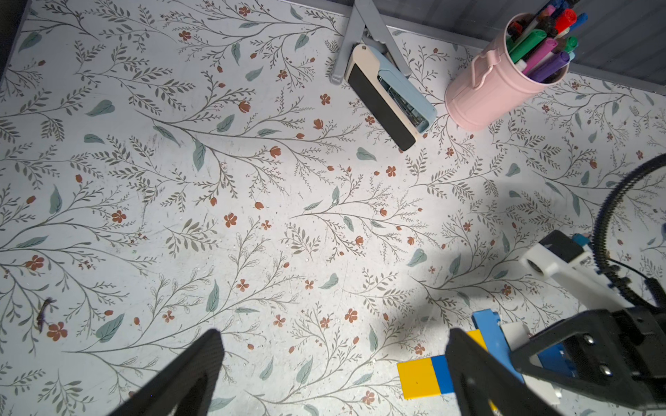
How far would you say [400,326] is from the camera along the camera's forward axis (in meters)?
0.319

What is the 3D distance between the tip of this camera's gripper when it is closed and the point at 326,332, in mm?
229

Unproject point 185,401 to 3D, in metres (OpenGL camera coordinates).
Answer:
(-0.048, -0.059, -0.076)

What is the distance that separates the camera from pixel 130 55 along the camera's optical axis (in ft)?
1.035

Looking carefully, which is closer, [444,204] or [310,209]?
[310,209]

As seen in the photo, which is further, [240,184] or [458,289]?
[458,289]

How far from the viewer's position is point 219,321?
0.283 meters

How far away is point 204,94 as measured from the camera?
32.4 cm

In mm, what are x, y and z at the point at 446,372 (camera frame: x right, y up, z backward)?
(118, -158, -238)

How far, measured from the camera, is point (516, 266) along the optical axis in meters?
0.364

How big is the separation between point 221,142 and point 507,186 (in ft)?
1.471

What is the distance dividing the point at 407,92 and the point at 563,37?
172mm

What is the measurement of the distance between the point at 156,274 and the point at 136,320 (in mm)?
50

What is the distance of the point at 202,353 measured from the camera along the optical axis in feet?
0.265

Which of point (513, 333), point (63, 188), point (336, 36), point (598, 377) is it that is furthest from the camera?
point (336, 36)

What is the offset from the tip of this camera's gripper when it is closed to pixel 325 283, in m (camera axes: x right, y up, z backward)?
(-0.009, -0.044, -0.216)

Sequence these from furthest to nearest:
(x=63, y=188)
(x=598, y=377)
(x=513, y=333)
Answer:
(x=63, y=188)
(x=513, y=333)
(x=598, y=377)

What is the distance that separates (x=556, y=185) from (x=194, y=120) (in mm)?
585

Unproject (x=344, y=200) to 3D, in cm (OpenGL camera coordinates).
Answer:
(1.8, 1.0, -33.4)

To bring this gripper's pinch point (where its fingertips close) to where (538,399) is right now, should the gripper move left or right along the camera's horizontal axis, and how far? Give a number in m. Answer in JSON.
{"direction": "right", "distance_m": 0.054}

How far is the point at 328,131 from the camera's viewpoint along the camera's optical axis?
13.62 inches

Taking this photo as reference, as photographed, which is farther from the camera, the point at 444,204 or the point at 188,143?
the point at 444,204

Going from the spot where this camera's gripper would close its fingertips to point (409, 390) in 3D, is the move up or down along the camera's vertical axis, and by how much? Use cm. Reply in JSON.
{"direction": "down", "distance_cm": 13.0}

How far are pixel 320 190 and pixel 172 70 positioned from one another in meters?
0.256

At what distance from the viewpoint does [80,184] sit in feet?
0.923

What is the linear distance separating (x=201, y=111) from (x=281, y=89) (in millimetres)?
114

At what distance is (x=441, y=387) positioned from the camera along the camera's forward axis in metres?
0.236
